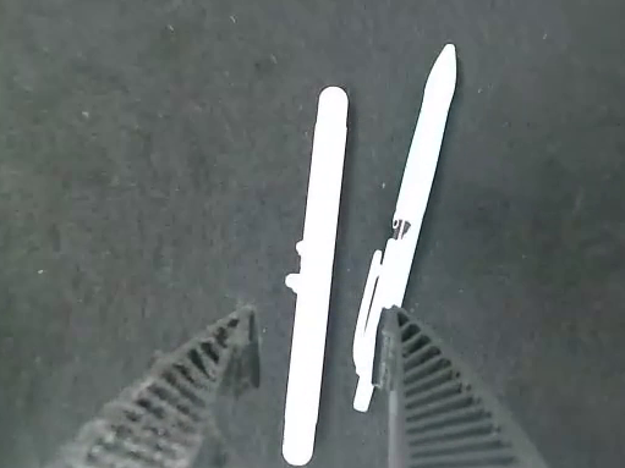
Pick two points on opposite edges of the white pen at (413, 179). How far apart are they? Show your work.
True span ≈ 15.1 cm
Endpoints: (354, 407), (449, 44)
Apparent span = √((449 − 354)² + (407 − 44)²) = 375 px
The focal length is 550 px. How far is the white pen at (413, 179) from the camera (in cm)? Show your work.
Distance = focal length × true span ÷ apparent span = 550 × 15.1 ÷ 375 = 22.1 cm
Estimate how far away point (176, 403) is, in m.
0.101
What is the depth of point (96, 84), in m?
0.228
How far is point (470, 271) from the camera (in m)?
0.219
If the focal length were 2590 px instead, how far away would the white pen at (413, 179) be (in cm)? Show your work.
Distance = focal length × true span ÷ apparent span = 2590 × 15.1 ÷ 375 = 104.3 cm
